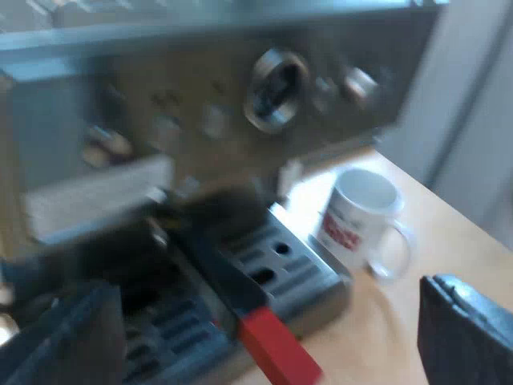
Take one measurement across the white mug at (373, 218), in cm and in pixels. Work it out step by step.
Actual size ≈ 10.9 cm
Opposite edges: (356, 266), (388, 180)
Size in pixels = √((388 − 356)² + (266 − 180)²) = 92 px
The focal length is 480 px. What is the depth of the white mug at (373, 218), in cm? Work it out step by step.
Distance from the camera = focal length × actual size / size in pixels = 480 × 10.9 / 92 = 56.9 cm
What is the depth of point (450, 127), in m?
1.456
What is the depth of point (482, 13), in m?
1.289
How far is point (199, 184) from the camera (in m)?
0.267
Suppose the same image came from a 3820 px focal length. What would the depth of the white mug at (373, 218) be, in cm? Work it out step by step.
Distance from the camera = focal length × actual size / size in pixels = 3820 × 10.9 / 92 = 452.6 cm
